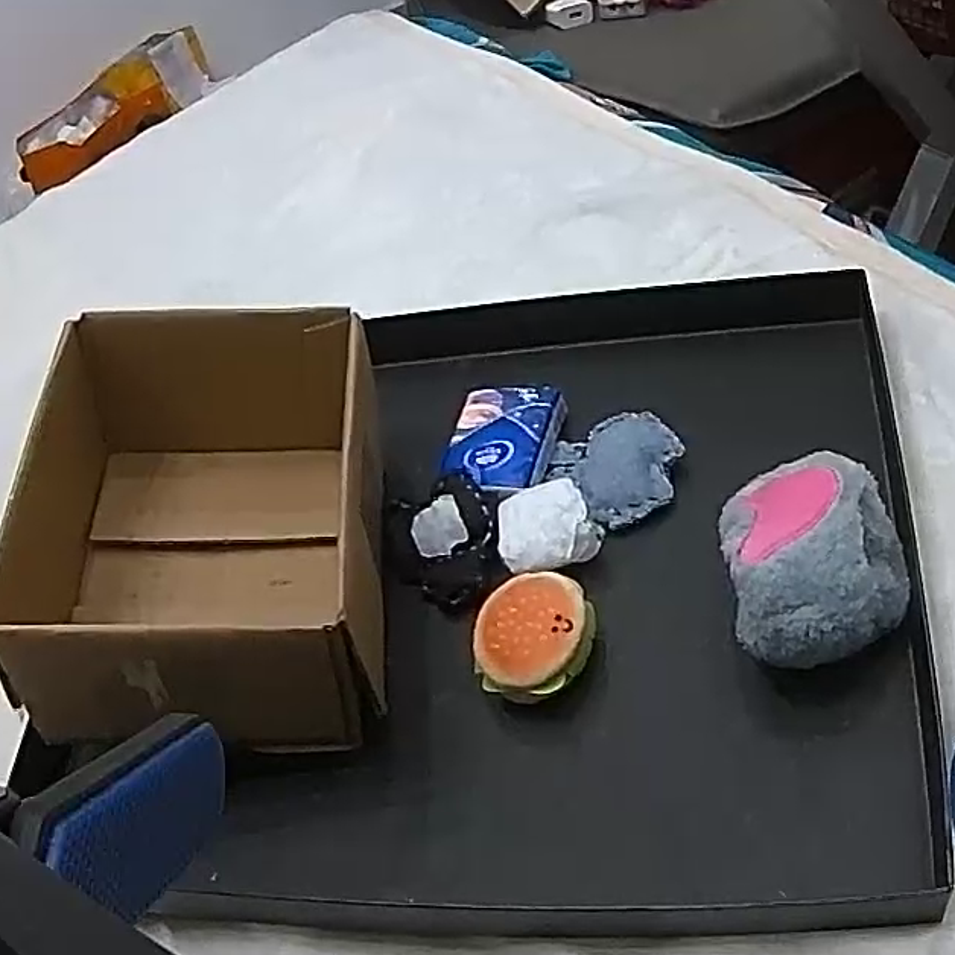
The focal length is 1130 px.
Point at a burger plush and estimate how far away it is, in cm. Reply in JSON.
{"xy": [536, 637], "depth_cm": 43.7}
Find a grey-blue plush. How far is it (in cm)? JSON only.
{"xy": [631, 463], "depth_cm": 50.6}
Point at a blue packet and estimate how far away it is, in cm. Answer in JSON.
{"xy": [510, 437], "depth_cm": 52.5}
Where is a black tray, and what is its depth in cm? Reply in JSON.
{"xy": [707, 820], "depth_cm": 39.7}
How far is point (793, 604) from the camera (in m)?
0.39
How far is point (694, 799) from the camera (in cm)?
40.4
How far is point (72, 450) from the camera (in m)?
0.48
